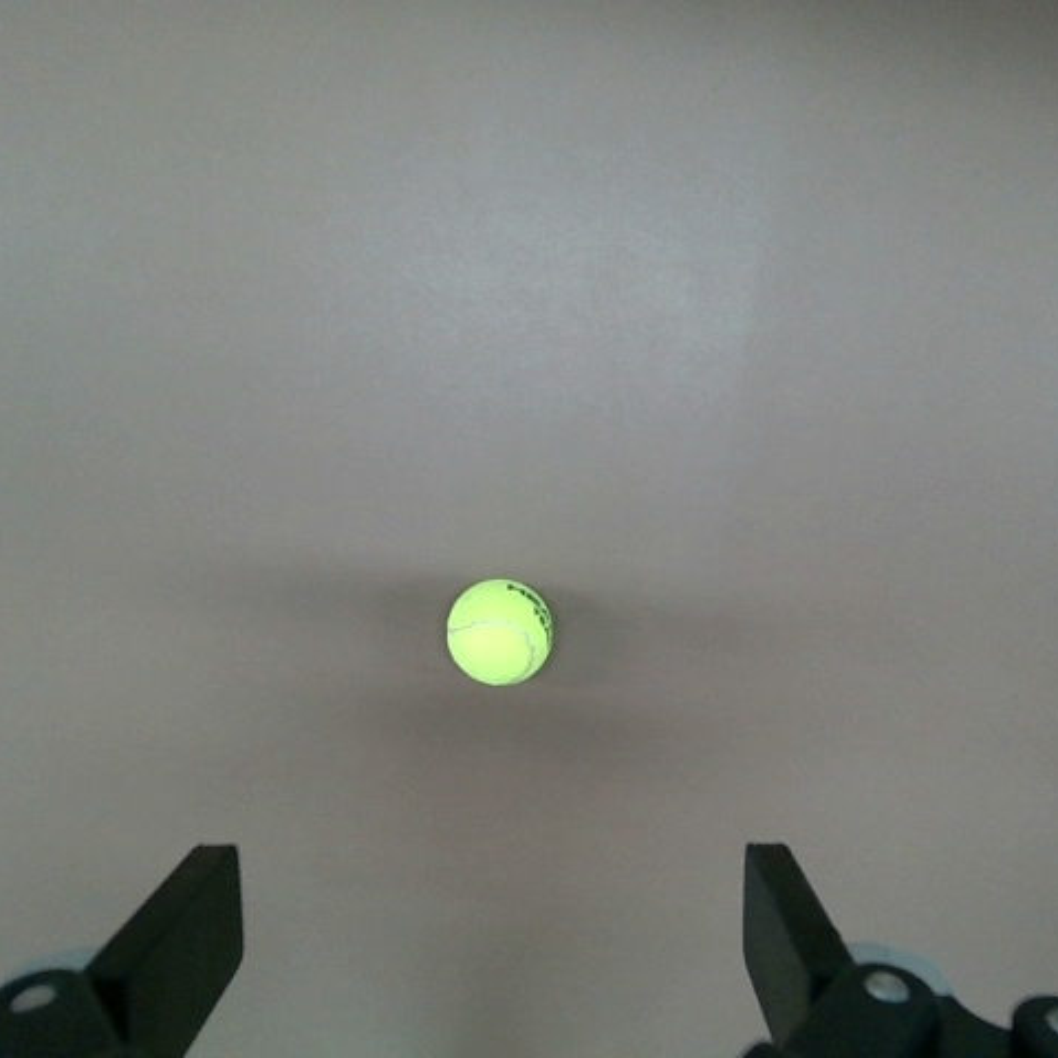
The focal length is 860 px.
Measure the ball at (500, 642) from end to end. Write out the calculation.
Real span ≈ 6.6 cm
Edge pixels: (500, 580), (500, 684)
Span in pixels = 684 - 580 = 104 px
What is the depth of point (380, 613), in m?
0.566
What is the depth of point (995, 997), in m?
0.607
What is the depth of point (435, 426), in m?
0.544
